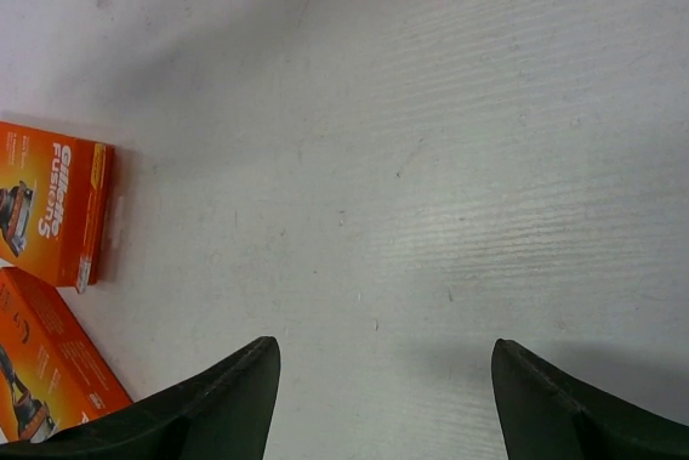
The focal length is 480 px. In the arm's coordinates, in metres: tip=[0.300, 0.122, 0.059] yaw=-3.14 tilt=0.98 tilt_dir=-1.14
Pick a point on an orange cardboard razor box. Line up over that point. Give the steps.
Orange cardboard razor box: at (55, 174)
Where the gripper would land: (452, 324)
Gap right in the image ≈ -0.270 m
Gap up in the image ≈ 0.085 m
Image right, in the arm's axes = (cos(yaw), sin(yaw)) = (cos(-3.14), sin(-3.14)) = (-1.000, -0.002)
Image up, in the arm's axes = (-sin(yaw), cos(yaw)) = (0.002, -1.000)
Move = gap right × image right + gap up × image up = -0.270 × (-1.000, -0.002) + 0.085 × (0.002, -1.000) = (0.270, -0.084) m
New position = tip + move = (0.300, 0.122) + (0.270, -0.084) = (0.570, 0.038) m
Length of the move = √(0.270² + (-0.084)²) = 0.283 m
Lined up before moving (within 0.02 m)? 0.283 ≥ 0.02, so no
